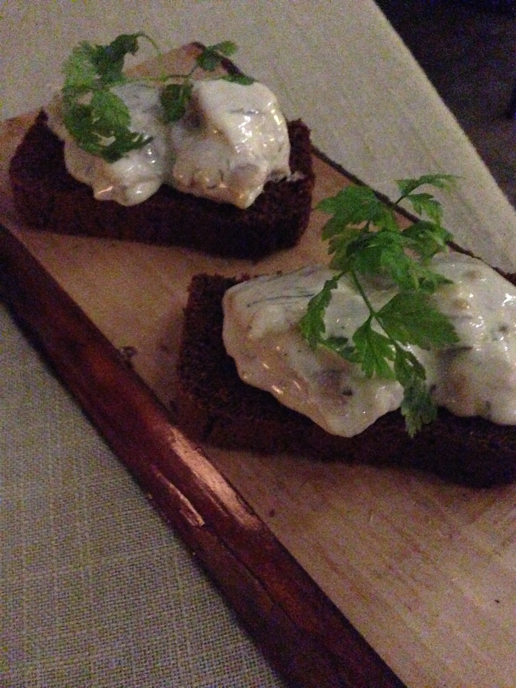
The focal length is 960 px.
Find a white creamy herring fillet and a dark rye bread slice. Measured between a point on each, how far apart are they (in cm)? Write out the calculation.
White creamy herring fillet: at (190, 145), depth: about 28.8 cm
Dark rye bread slice: at (166, 205), depth: about 29.6 cm
Gap in the image plane: about 1.9 cm
Depth gap = 29.6 - 28.8 = 0.8 cm
Total distance = sqrt(gap in the image plane^2 + depth gap^2) = sqrt(1.9^2 + 0.8^2) = 2.1 cm
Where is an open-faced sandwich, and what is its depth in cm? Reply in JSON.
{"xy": [164, 157], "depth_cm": 29.3}
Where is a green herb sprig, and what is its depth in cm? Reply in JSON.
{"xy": [404, 269], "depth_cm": 23.4}
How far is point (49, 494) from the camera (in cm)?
27.1
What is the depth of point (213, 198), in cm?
29.4
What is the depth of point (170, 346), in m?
0.280
